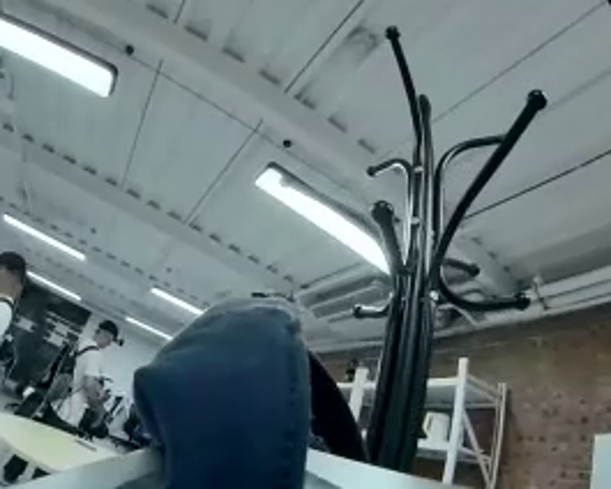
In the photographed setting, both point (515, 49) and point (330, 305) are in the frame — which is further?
point (330, 305)

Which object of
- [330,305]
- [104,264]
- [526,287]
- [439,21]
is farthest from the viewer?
[104,264]

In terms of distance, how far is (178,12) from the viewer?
5.185ft

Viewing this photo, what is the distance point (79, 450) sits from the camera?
53.71 inches

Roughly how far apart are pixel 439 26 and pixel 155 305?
4.703m

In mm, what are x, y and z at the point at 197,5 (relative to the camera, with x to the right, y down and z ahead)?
(-492, -1230, 1547)

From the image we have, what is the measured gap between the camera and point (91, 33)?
1674 mm

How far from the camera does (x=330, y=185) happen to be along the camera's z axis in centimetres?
246.6

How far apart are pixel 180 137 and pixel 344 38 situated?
1.328m

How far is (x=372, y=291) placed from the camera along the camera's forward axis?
3.090 meters

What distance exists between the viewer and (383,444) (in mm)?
310

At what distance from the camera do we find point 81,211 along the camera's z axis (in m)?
3.474

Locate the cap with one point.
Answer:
(231, 448)

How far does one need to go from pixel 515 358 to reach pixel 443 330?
2.287 feet

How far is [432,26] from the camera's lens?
1482 millimetres

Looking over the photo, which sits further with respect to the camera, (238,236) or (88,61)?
(238,236)

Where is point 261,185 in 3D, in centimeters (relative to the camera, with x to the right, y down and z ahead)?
(-25.0, -34.8, 203.6)

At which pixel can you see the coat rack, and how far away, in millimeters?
(411, 264), 412 millimeters

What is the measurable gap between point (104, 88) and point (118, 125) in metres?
0.801
